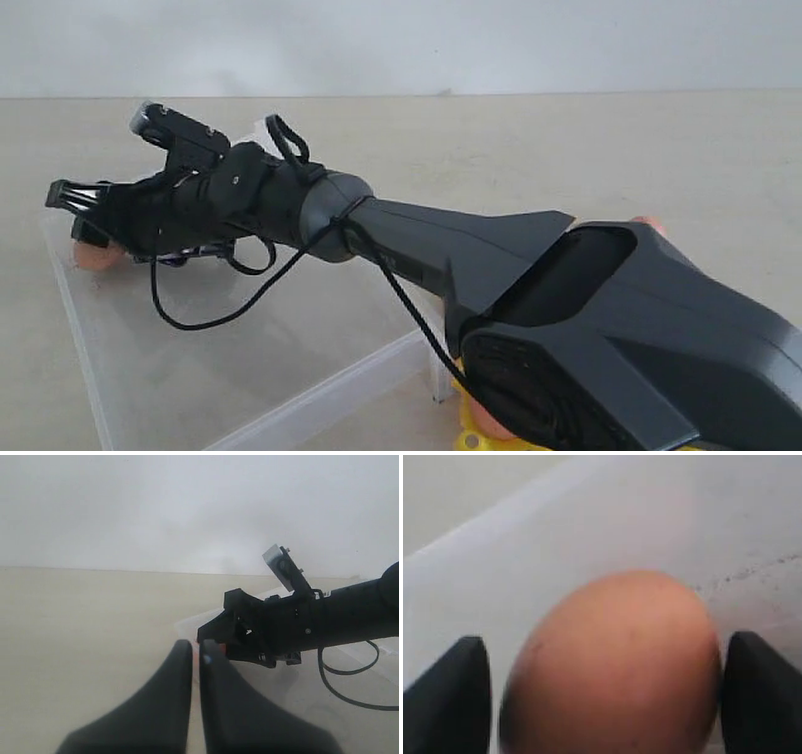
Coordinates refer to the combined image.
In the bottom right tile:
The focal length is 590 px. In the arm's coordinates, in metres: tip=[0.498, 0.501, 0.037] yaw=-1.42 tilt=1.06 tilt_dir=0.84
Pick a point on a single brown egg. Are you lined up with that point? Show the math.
Single brown egg: at (610, 695)
Spot straight below the gripper: (603, 675)
Offset right in the picture ~ 0.015 m
Offset up in the picture ~ -0.005 m
Picture right, in the arm's axes = (cos(yaw), sin(yaw)) = (cos(-1.42), sin(-1.42)) = (0.150, -0.989)
Picture up, in the arm's axes = (-sin(yaw), cos(yaw)) = (0.989, 0.150)
Move = offset right * picture right + offset up * picture up = 0.015 * (0.150, -0.989) + (-0.005) * (0.989, 0.150) = (-0.003, -0.016) m
Target = tip + move = (0.498, 0.501) + (-0.003, -0.016) = (0.495, 0.485) m
Length of the move = sqrt((-0.003)**2 + (-0.016)**2) = 0.016 m
Lined up (within 0.02 m)? 0.016 < 0.02, so yes
